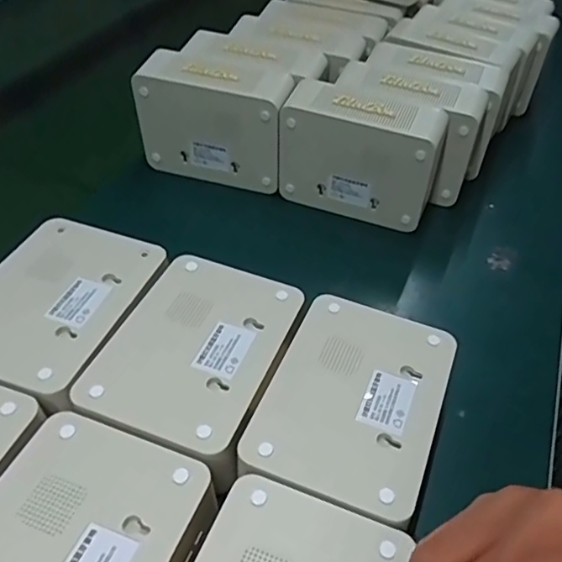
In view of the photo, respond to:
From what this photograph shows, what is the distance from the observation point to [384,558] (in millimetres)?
272

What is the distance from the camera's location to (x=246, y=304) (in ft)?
1.260

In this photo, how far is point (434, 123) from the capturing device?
460 millimetres

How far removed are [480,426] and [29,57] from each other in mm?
982

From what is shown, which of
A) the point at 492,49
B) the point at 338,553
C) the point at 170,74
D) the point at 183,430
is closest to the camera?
the point at 338,553

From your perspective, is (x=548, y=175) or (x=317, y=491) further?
(x=548, y=175)

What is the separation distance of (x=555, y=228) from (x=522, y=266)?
2.78 inches

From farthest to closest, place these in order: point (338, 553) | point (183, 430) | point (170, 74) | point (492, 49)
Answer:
1. point (492, 49)
2. point (170, 74)
3. point (183, 430)
4. point (338, 553)

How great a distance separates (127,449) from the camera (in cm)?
31.1

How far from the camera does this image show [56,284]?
1.293ft

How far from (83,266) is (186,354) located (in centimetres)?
11.0

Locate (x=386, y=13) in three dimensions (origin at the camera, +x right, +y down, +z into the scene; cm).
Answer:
(11.5, -29.2, 61.4)

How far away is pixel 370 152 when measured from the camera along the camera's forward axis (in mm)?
475

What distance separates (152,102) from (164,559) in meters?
0.389

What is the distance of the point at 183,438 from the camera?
31.5cm

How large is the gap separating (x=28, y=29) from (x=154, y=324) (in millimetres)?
827

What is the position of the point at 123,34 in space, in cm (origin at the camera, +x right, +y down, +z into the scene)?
(-28.5, -44.6, 105.1)

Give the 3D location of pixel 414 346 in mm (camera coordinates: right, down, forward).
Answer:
(88, 43, 361)

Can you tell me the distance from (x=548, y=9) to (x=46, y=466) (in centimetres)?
68.6

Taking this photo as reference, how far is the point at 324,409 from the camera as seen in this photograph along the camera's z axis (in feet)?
1.074

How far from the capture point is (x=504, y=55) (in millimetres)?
560

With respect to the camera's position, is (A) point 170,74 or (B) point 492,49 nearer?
(A) point 170,74

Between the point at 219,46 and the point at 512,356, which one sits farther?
the point at 219,46
